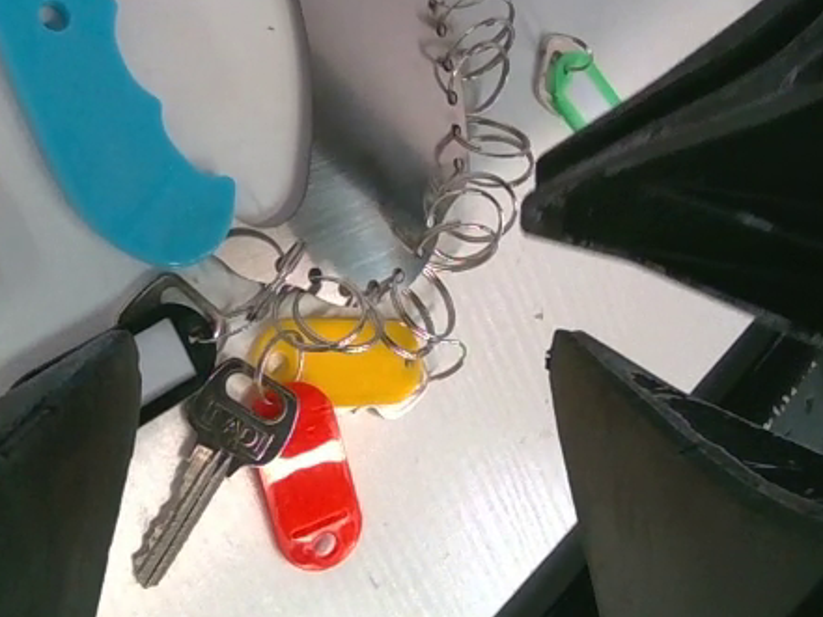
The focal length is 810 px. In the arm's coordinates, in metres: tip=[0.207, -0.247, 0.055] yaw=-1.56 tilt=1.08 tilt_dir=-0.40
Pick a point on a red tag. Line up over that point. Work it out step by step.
Red tag: at (306, 485)
Going straight down, the gripper lands at: (224, 343)
Gap right in the image ≈ 0.022 m
Gap up in the image ≈ -0.035 m
Image right, in the arm's axes = (cos(yaw), sin(yaw)) = (cos(-1.56), sin(-1.56)) = (0.011, -1.000)
Image up, in the arm's axes = (-sin(yaw), cos(yaw)) = (1.000, 0.011)
Move = gap right · image right + gap up · image up = 0.022 · (0.011, -1.000) + (-0.035) · (1.000, 0.011) = (-0.035, -0.022) m
Goal = tip + move = (0.207, -0.247) + (-0.035, -0.022) = (0.172, -0.269) m
Length of the move = √((-0.035)² + (-0.022)²) = 0.041 m
Already lined up (within 0.02 m)? 0.041 ≥ 0.02, so no
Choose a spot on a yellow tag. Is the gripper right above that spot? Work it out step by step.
Yellow tag: at (368, 381)
Going straight down, the gripper lands at: (224, 343)
Gap right in the image ≈ 0.040 m
Gap up in the image ≈ -0.010 m
Image right, in the arm's axes = (cos(yaw), sin(yaw)) = (cos(-1.56), sin(-1.56)) = (0.011, -1.000)
Image up, in the arm's axes = (-sin(yaw), cos(yaw)) = (1.000, 0.011)
Move = gap right · image right + gap up · image up = 0.040 · (0.011, -1.000) + (-0.010) · (1.000, 0.011) = (-0.010, -0.040) m
Goal = tip + move = (0.207, -0.247) + (-0.010, -0.040) = (0.197, -0.287) m
Length of the move = √((-0.010)² + (-0.040)²) = 0.041 m
Lined up (within 0.02 m)? 0.041 ≥ 0.02, so no
